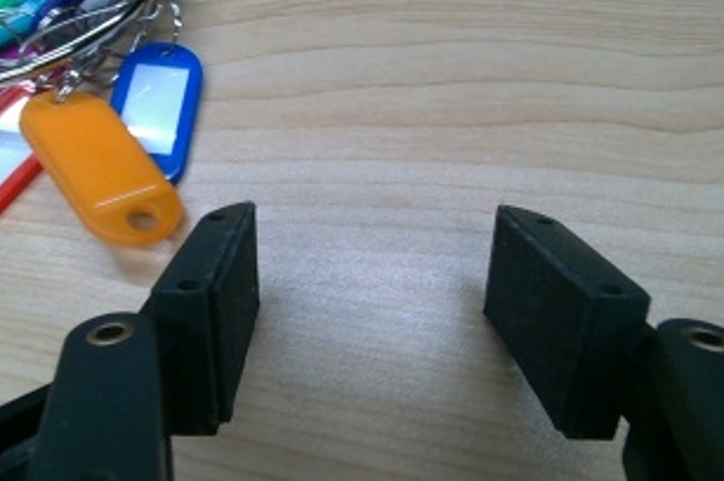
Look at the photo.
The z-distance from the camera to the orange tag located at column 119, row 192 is 11.3 centimetres.
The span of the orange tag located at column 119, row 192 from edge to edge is 2.0 centimetres.
